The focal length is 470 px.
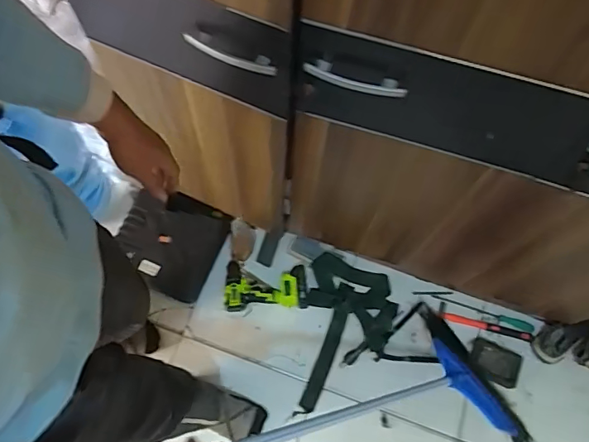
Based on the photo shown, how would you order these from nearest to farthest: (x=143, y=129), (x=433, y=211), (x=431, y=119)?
(x=143, y=129) → (x=431, y=119) → (x=433, y=211)

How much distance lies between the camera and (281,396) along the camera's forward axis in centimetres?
126.7

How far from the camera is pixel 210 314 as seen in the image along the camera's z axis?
1.341 meters

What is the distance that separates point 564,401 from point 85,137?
58.22 inches

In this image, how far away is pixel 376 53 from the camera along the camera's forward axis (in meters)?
0.628

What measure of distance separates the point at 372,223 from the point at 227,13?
64.2cm

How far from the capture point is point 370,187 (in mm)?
1022

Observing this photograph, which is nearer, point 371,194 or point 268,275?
point 371,194

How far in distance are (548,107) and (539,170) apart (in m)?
0.147

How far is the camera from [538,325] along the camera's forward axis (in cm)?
134.8

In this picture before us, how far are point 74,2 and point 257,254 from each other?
0.852m

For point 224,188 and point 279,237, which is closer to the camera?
point 224,188

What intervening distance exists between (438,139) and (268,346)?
0.804 m

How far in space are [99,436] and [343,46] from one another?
61.9 centimetres

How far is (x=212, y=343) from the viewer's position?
4.315 feet

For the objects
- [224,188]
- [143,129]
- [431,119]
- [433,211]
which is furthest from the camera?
[224,188]

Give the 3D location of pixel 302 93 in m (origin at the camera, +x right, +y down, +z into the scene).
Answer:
(0.012, -0.200, 0.737)

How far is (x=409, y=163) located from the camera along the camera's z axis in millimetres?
918

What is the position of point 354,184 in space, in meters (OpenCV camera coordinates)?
(0.131, -0.079, 1.036)

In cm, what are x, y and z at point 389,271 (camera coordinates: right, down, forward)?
(28.0, 14.9, 140.2)

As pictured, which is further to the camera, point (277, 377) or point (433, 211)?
point (277, 377)

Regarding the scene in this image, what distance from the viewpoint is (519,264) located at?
1.059 metres

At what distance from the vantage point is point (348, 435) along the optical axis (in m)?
1.240
